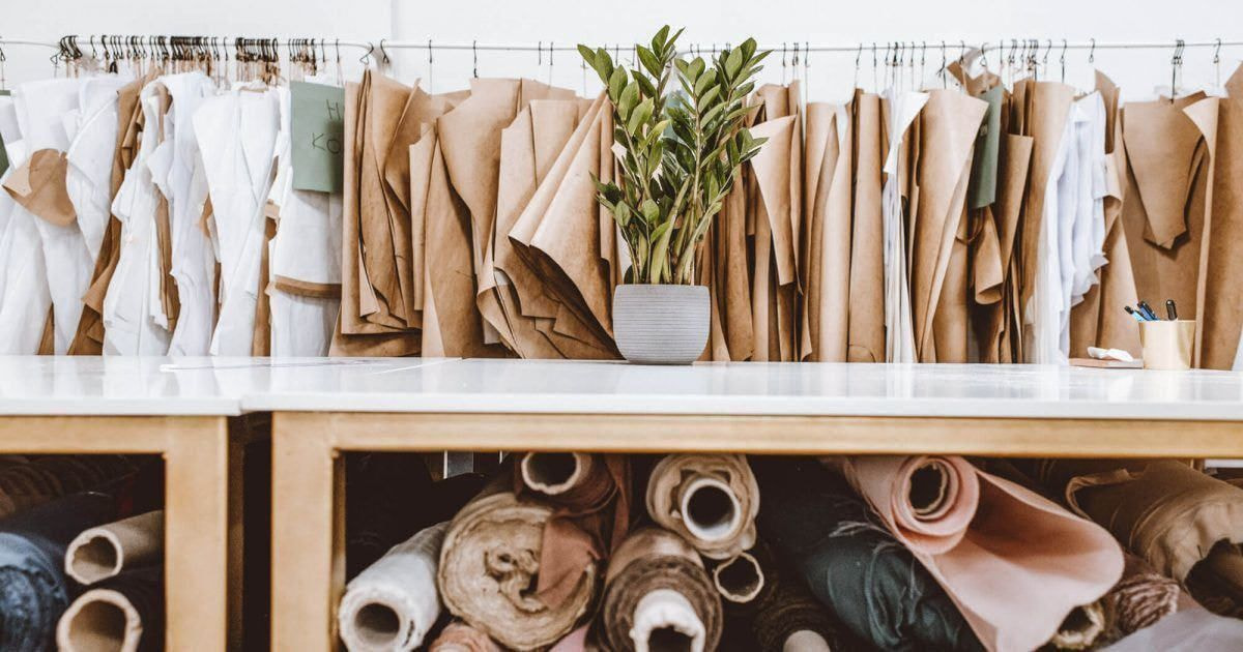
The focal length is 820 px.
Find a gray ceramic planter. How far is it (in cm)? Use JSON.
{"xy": [660, 323], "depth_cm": 162.9}
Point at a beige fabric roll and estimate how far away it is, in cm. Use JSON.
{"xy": [706, 502], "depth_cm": 120.0}
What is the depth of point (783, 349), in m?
2.17
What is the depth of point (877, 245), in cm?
214.0
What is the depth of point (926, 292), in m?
2.10
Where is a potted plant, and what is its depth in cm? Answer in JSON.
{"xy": [672, 184], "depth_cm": 172.7}
